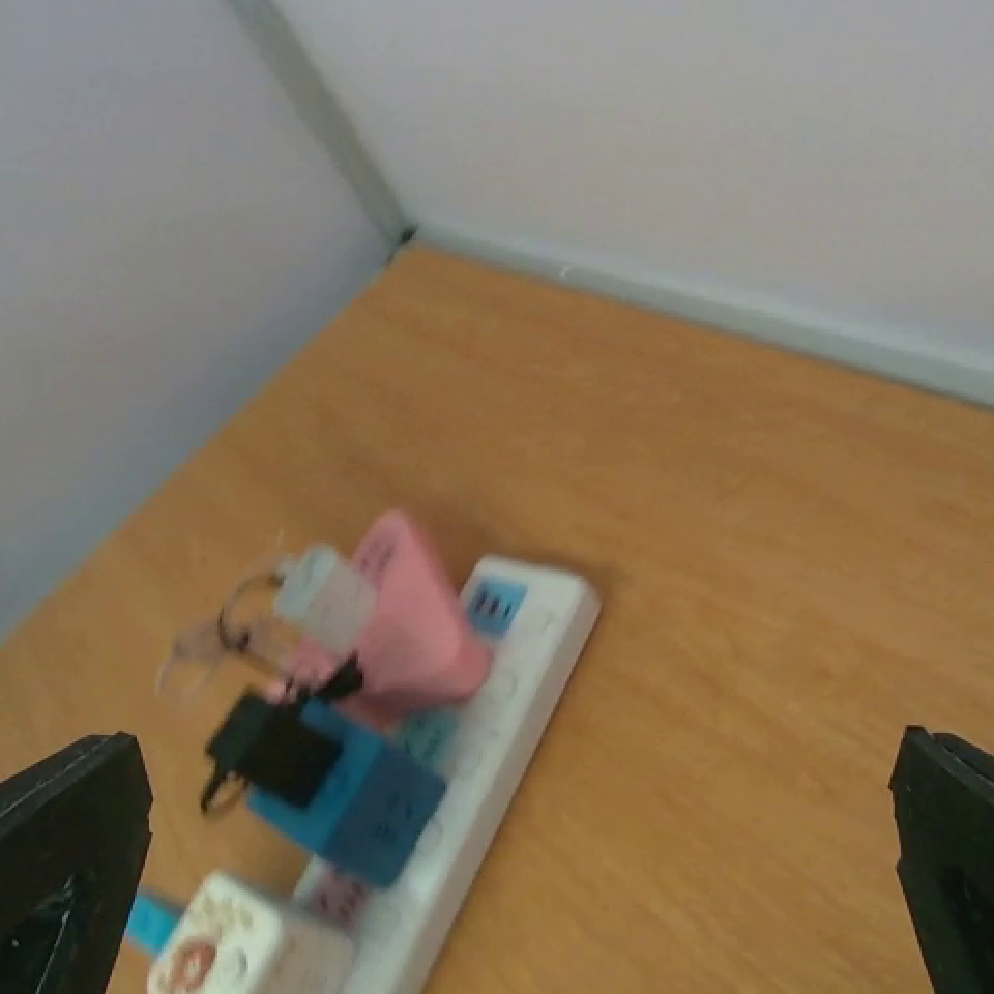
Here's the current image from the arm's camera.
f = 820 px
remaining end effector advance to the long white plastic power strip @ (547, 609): 31 cm.
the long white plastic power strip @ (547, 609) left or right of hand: Right.
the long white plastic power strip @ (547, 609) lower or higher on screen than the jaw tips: Higher.
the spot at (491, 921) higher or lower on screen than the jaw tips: Lower.
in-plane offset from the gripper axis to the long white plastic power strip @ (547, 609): 2 cm right, 18 cm down.
